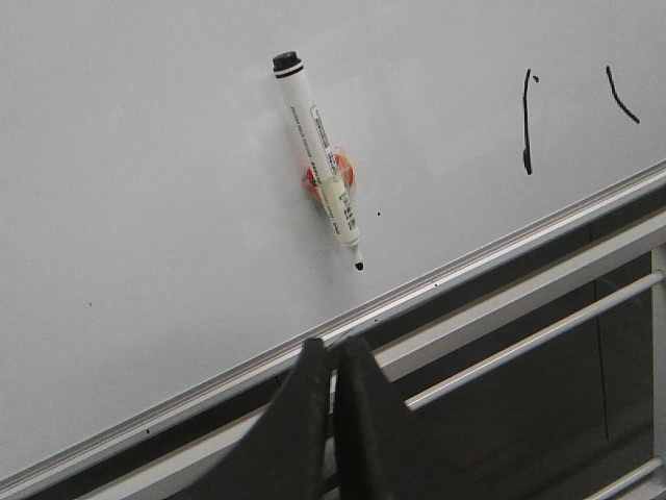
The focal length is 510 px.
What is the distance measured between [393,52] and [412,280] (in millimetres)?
151

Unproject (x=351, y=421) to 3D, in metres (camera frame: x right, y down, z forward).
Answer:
(0.003, 0.031, 0.084)

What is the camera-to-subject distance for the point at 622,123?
0.36 metres

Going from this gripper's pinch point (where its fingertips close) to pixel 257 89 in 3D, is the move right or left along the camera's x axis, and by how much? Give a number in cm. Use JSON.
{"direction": "left", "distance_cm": 3.9}

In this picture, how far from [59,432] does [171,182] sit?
0.549 feet

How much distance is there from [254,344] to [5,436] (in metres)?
0.15

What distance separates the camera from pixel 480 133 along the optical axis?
1.069 feet

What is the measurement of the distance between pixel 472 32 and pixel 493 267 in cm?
15.9

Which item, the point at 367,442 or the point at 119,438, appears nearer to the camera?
the point at 367,442

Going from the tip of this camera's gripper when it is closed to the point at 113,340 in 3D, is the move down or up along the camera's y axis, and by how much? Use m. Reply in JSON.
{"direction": "down", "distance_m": 0.030}

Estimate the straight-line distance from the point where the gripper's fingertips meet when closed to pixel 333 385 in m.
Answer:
0.004

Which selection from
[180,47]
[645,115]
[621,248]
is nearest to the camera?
[180,47]

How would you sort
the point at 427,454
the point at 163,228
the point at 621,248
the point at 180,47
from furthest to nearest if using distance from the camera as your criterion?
the point at 621,248 → the point at 163,228 → the point at 180,47 → the point at 427,454

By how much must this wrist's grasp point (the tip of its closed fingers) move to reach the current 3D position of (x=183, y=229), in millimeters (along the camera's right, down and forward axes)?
(-83, -33, 168)

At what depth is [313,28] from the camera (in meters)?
0.27

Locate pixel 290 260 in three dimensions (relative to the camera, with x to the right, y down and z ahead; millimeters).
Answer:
(-26, 20, 315)

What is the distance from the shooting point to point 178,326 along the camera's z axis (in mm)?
306

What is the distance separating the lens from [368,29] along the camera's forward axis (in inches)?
10.89

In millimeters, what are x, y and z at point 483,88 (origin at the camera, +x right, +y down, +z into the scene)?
(91, -86, 314)

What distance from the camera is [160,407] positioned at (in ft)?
1.06

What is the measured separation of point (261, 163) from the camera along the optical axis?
0.28m

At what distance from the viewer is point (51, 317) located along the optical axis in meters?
0.28

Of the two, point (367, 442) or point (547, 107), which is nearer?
point (367, 442)

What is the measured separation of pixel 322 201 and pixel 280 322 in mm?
90

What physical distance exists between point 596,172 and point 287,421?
356mm

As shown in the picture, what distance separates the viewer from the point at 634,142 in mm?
370

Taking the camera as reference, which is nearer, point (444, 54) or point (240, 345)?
point (444, 54)
